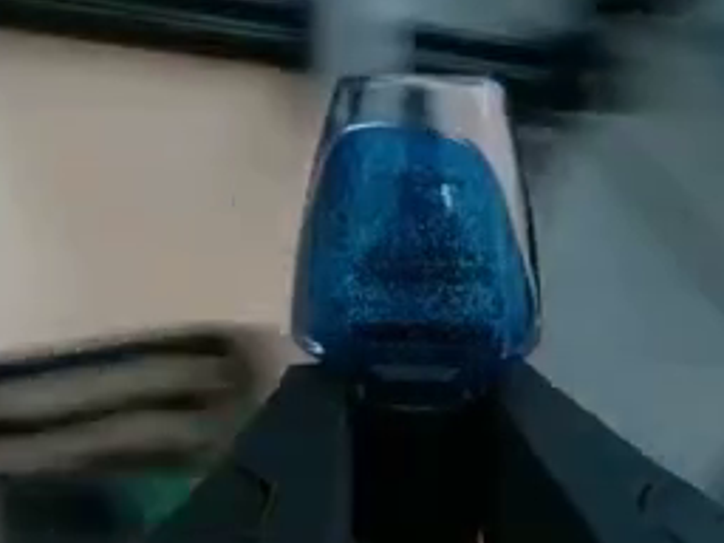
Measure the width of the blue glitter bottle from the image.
Approximately 2.3 centimeters.
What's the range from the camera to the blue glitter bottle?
Approximately 8.8 centimeters.
